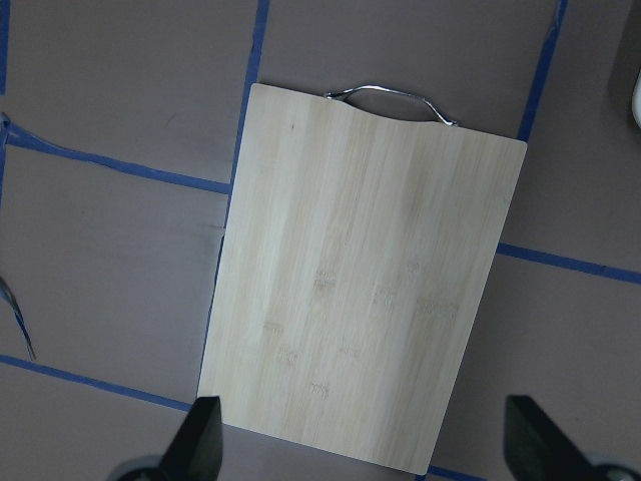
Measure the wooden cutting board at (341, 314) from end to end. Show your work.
Actual size ≈ 32.2 cm
Opposite edges: (311, 445), (388, 119)
Size in the image = √((388 - 311)² + (445 - 119)²) = 335 px
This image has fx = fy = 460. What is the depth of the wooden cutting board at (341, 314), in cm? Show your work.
Depth = focal length · actual size / size in the image = 460 · 32.2 / 335 = 44.2 cm
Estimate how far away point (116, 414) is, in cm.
50.0
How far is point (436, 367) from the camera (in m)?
0.437
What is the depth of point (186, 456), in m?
0.113
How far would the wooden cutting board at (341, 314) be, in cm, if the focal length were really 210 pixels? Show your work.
Depth = focal length · actual size / size in the image = 210 · 32.2 / 335 = 20.2 cm
